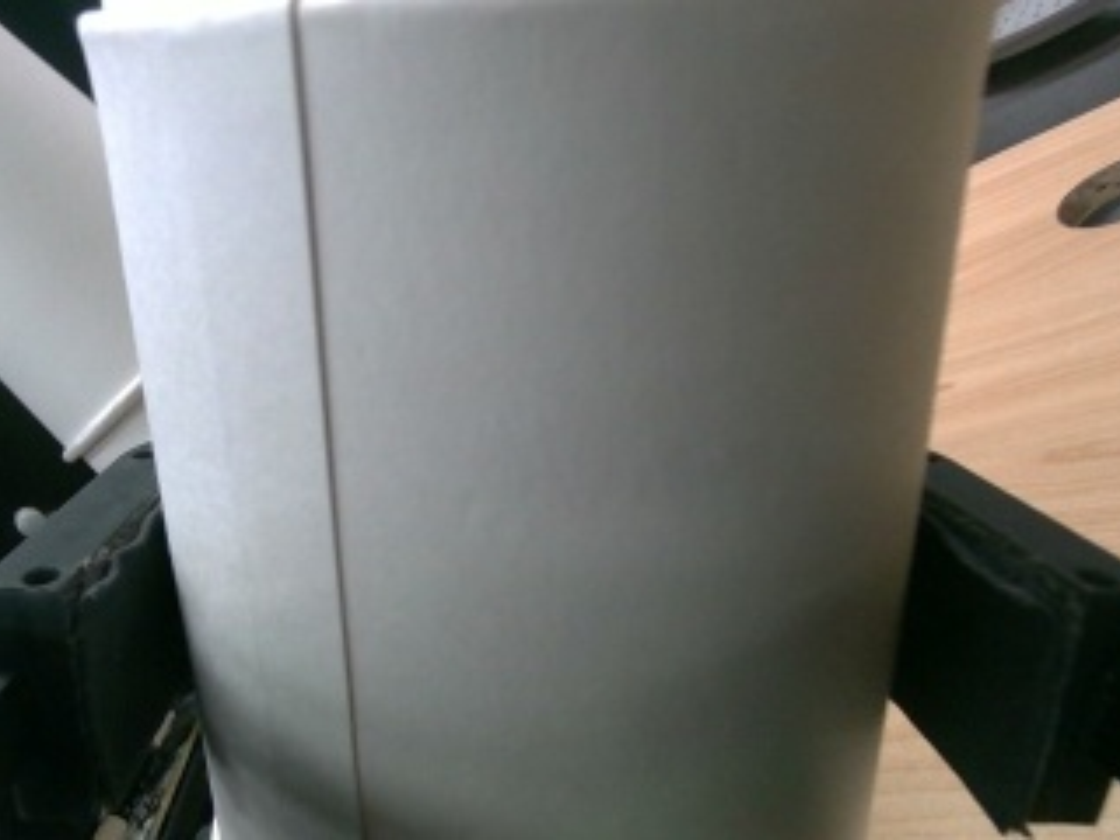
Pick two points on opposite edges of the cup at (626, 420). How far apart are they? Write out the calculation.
Physical span ≈ 6.7 cm
Edges: (148, 420), (929, 420)
Apparent span = 929 - 148 = 781 px
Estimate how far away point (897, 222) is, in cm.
5.3
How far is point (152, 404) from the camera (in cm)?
6.7
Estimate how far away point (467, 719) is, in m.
0.061
